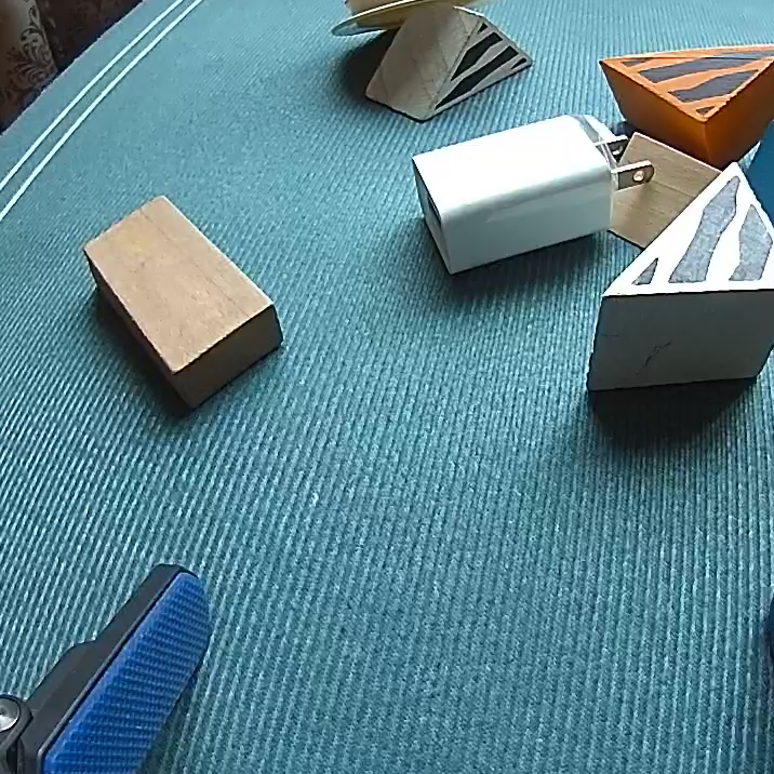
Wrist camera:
(1) The arm must reach the wooden block at 204,324, starting from the white charger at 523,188; which direction across the image is that, left or right?
Solution: left
(2) Which direction, right or left, should a viewer glance to move from the wooden block at 204,324 over to the white charger in this picture?
Solution: right
(3) To crop the white charger out of the photo while keeping the wooden block at 204,324, which edge should you trim from: bottom or top?
Solution: top
